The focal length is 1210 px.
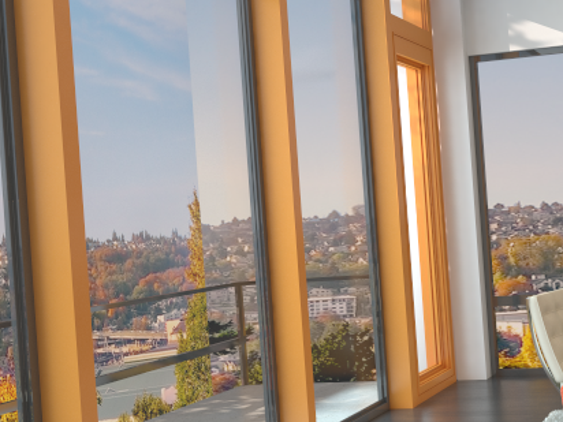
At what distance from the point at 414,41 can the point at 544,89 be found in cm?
120

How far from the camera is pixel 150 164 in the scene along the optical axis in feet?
18.0

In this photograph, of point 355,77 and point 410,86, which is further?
point 410,86

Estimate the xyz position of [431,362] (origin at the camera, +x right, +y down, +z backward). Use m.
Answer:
(1.14, 1.16, -9.21)

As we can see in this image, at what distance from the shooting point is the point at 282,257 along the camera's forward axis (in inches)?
258

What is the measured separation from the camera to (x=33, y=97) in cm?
452

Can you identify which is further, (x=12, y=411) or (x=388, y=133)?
(x=388, y=133)

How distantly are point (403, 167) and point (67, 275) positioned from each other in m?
4.40

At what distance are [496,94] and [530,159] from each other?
1.92ft

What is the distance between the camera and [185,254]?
18.8ft

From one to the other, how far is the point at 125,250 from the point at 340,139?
294 centimetres

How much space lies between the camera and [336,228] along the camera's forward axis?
304 inches

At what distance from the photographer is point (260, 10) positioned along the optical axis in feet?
21.6

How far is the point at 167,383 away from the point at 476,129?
4.83 m

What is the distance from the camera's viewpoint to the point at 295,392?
6532mm

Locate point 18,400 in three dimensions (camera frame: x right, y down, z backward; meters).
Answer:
(-0.94, 0.68, -4.45)

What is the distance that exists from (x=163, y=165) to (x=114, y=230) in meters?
0.55

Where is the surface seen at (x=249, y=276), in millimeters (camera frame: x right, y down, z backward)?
(-165, 344, -6403)

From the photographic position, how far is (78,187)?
14.9 ft

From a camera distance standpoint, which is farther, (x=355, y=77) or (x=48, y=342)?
(x=355, y=77)

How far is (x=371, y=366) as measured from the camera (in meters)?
8.15

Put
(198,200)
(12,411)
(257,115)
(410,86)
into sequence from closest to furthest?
(12,411) < (198,200) < (257,115) < (410,86)

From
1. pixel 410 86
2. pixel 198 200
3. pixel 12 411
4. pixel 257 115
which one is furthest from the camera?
pixel 410 86
